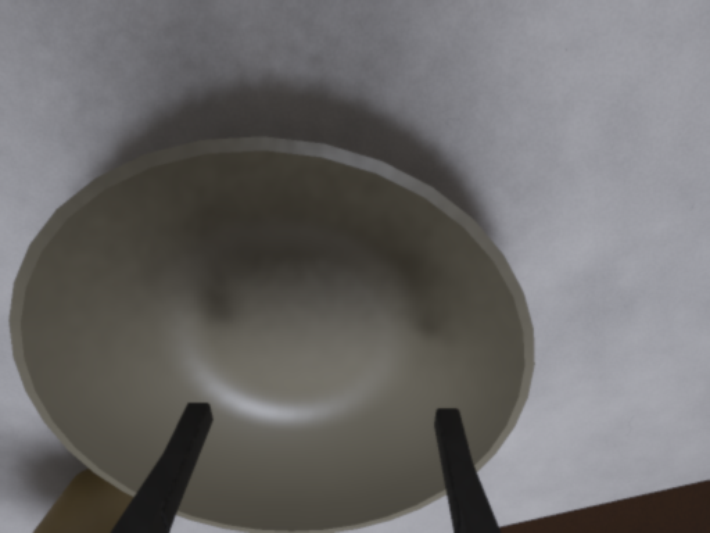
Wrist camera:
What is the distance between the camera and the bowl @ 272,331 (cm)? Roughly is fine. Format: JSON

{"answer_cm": 16}

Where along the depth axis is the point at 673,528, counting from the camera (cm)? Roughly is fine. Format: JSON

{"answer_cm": 174}

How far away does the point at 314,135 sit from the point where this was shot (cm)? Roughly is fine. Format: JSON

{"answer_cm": 12}

